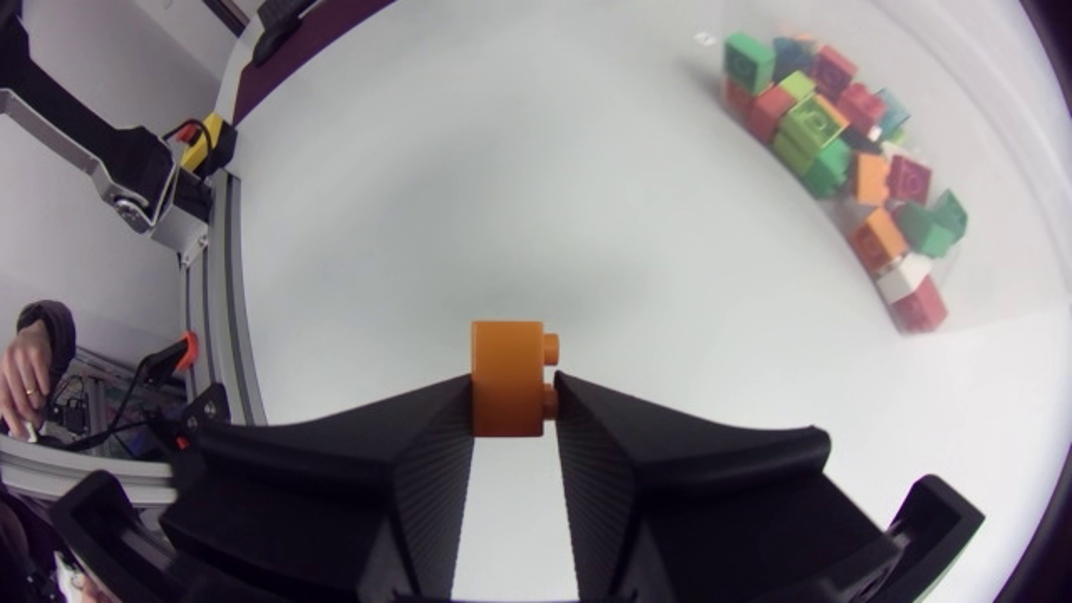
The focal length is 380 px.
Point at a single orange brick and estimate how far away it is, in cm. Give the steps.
Pixel: (508, 377)
Endpoints: (514, 320), (514, 436)
Apparent size = 436 − 320 = 116 px
Real size ≈ 3.2 cm
Distance = focal length × real size / apparent size = 380 × 3.2 / 116 = 10.5 cm
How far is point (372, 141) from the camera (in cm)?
31.5
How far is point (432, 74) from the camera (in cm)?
32.7
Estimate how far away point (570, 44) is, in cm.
29.6
